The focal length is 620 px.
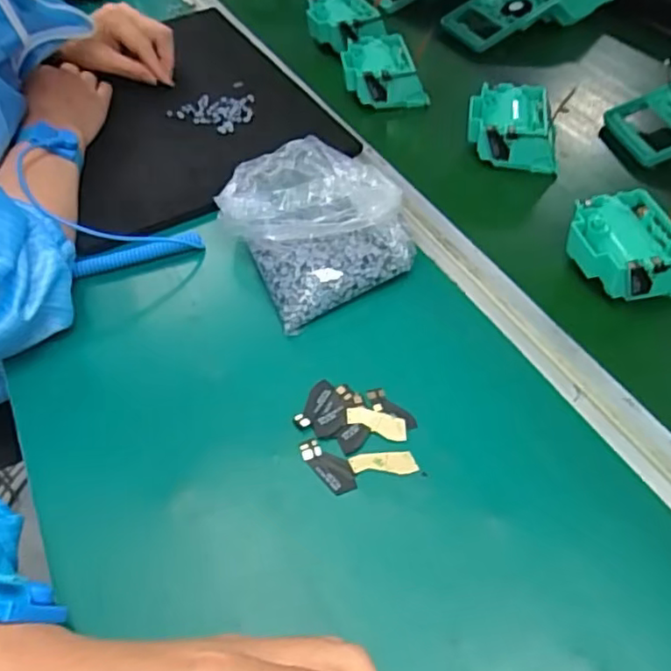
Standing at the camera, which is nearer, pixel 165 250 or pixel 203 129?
pixel 165 250

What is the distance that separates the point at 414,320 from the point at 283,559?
0.598 ft

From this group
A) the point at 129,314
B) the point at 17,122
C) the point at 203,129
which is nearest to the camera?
the point at 129,314

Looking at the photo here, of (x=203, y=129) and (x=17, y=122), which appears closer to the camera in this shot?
(x=17, y=122)

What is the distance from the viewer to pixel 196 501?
0.35 meters

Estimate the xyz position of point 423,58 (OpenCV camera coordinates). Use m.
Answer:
(0.096, -0.303, 0.681)

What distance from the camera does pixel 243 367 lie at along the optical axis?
0.41 meters

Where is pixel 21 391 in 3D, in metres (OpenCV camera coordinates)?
(-0.203, 0.036, 0.403)

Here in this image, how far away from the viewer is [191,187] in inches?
20.63

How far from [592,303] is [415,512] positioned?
0.22 meters

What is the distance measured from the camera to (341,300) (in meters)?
0.43

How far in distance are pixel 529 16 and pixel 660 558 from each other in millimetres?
613

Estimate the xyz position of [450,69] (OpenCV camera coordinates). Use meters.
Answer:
(0.124, -0.285, 0.668)

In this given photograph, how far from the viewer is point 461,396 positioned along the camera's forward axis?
1.271 ft

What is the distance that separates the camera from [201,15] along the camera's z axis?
762 mm

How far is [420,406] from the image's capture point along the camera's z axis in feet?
1.25

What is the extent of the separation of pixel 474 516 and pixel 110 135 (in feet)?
1.53

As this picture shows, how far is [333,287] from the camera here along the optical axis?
424 millimetres

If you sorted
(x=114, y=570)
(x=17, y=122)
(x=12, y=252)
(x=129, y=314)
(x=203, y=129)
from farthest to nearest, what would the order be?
(x=203, y=129) → (x=17, y=122) → (x=129, y=314) → (x=12, y=252) → (x=114, y=570)

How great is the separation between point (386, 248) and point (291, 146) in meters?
0.12

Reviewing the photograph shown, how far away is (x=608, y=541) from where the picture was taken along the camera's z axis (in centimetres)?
32.1

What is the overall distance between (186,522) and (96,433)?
8.9 centimetres

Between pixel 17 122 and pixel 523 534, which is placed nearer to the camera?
pixel 523 534
